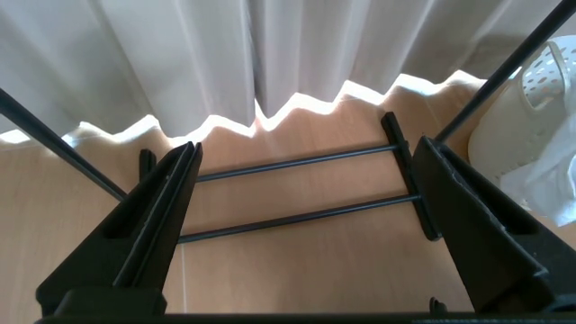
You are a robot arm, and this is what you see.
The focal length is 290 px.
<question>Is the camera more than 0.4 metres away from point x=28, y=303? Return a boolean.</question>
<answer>True</answer>
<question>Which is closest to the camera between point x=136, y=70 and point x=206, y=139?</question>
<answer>Point x=136, y=70</answer>
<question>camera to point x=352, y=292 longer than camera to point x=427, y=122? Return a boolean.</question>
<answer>False</answer>
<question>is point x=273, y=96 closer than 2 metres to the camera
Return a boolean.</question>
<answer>True</answer>
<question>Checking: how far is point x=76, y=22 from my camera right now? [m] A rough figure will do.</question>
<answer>0.56 metres</answer>
